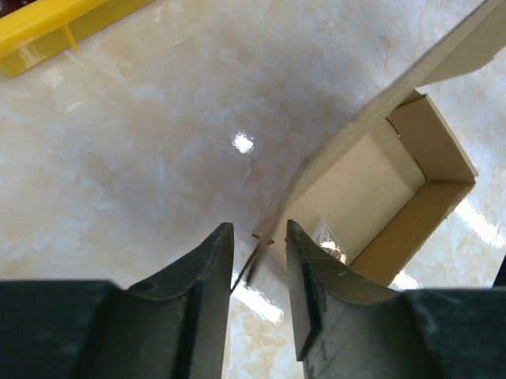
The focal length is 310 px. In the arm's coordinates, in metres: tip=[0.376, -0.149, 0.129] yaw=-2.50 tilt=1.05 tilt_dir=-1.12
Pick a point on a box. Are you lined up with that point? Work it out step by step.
Box: at (383, 183)
Going straight down, the gripper lands at: (218, 232)
Gap right in the image: about 0.170 m
Gap up in the image: about 0.050 m
Image right, in the arm's axes = (cos(yaw), sin(yaw)) = (cos(-2.50), sin(-2.50)) = (-0.801, -0.598)
Image up, in the arm's axes = (-sin(yaw), cos(yaw)) = (0.598, -0.801)
Move = gap right * image right + gap up * image up = 0.170 * (-0.801, -0.598) + 0.050 * (0.598, -0.801) = (-0.106, -0.142) m
Goal = tip + move = (0.376, -0.149) + (-0.106, -0.142) = (0.270, -0.291) m
Length of the move = sqrt((-0.106)^2 + (-0.142)^2) = 0.177 m
Lined up (within 0.02 m)? 0.177 >= 0.02, so no
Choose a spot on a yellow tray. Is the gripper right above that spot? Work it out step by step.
Yellow tray: at (41, 29)
Going straight down, the gripper lands at: (218, 232)
Gap right in the image: about -0.116 m
Gap up in the image: about 0.114 m
Image right, in the arm's axes = (cos(yaw), sin(yaw)) = (cos(-2.50), sin(-2.50)) = (-0.801, -0.598)
Image up, in the arm's axes = (-sin(yaw), cos(yaw)) = (0.598, -0.801)
Move = gap right * image right + gap up * image up = -0.116 * (-0.801, -0.598) + 0.114 * (0.598, -0.801) = (0.161, -0.022) m
Goal = tip + move = (0.376, -0.149) + (0.161, -0.022) = (0.537, -0.171) m
Length of the move = sqrt(0.161^2 + (-0.022)^2) = 0.162 m
Lined up (within 0.02 m)? 0.162 >= 0.02, so no
